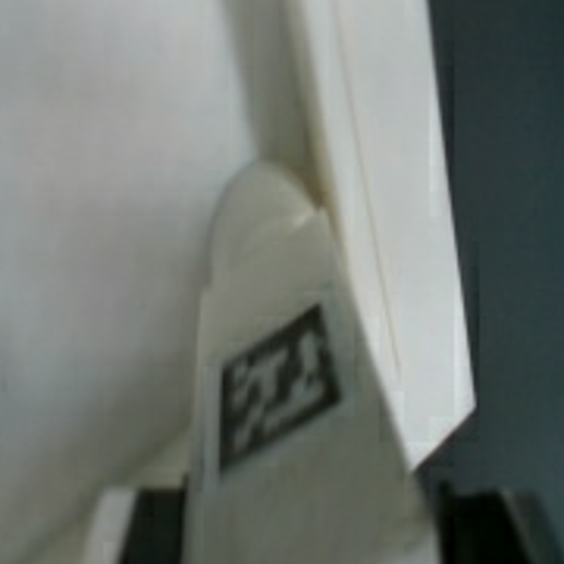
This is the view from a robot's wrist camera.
(1) Figure out the depth difference between the spot at pixel [120, 468] and the closer spot at pixel [355, 126]
Solution: 0.033 m
(2) What's the depth to the spot at pixel [108, 321]?
Solution: 0.138 m
(3) distance from the spot at pixel [120, 468] to the spot at pixel [302, 148]?
Solution: 0.076 m
(4) Estimate the distance from the camera to the spot at pixel [205, 86].
Solution: 0.130 m
(5) Is the distance from the camera to the spot at pixel [233, 484] greater than the distance to the spot at pixel [17, 336]? (Y/N)
Solution: N
(6) What is the direct line distance between the spot at pixel [233, 484] and the spot at pixel [205, 86]?
Solution: 0.067 m
